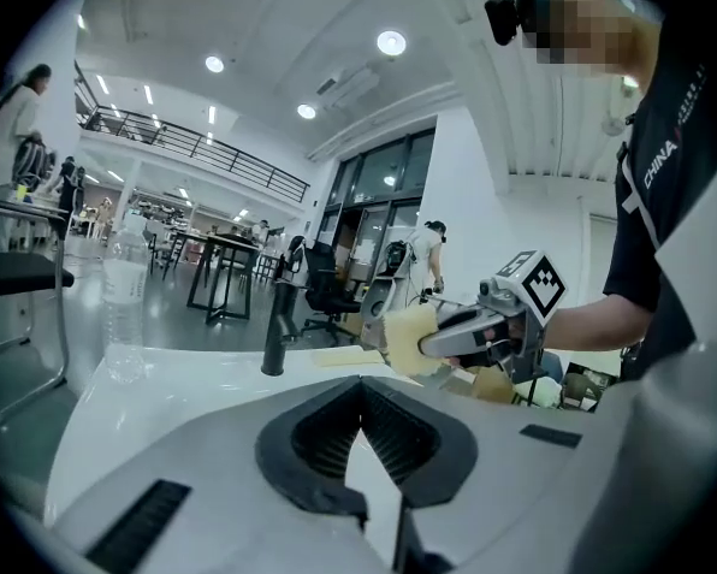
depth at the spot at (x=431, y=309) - 21.8 centimetres.
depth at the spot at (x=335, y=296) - 186.2 centimetres.
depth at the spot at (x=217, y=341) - 115.3 centimetres.
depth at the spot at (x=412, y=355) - 21.0 centimetres.
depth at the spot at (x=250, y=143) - 426.6 centimetres.
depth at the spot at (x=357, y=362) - 46.3 centimetres.
